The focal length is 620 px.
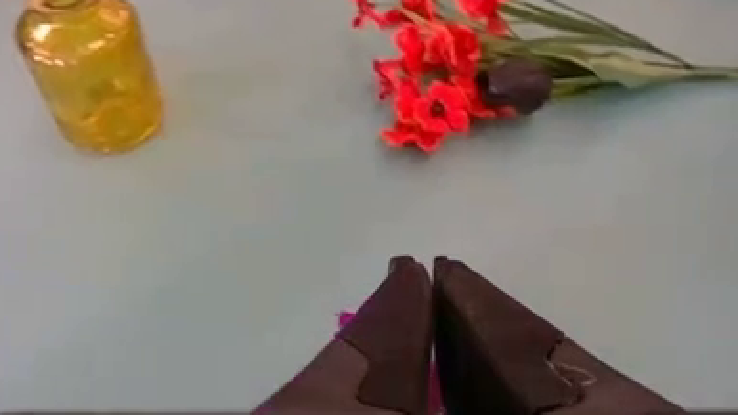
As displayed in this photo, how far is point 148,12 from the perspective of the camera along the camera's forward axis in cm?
43.1

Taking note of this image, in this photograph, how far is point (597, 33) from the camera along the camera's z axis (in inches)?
16.15

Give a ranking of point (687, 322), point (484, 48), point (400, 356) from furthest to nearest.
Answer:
point (484, 48) → point (687, 322) → point (400, 356)

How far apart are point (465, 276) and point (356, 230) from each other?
0.252 metres

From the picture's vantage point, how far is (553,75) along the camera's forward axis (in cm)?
40.8

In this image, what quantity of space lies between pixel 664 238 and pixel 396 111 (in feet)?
0.574

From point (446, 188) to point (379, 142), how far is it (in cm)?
5.1

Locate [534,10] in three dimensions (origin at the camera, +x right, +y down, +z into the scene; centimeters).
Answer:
(11.5, -13.7, 42.3)

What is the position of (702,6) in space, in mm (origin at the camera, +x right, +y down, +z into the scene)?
(264, -159, 475)

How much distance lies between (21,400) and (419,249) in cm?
20.7

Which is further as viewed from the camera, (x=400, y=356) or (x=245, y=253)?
(x=245, y=253)

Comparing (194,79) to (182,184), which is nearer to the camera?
(182,184)

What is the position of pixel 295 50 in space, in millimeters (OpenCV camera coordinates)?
(-50, -108, 421)

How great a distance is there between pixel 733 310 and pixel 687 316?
0.092 feet

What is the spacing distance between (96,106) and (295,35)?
0.151m

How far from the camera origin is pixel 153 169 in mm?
362

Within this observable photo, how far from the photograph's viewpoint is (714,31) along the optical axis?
46.1cm

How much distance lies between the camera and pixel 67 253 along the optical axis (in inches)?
13.02

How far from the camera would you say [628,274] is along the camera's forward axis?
0.346m

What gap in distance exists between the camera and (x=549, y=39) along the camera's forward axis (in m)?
0.405

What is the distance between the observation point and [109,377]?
298 millimetres

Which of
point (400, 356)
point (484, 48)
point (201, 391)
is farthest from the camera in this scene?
point (484, 48)

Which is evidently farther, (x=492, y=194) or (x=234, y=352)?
(x=492, y=194)
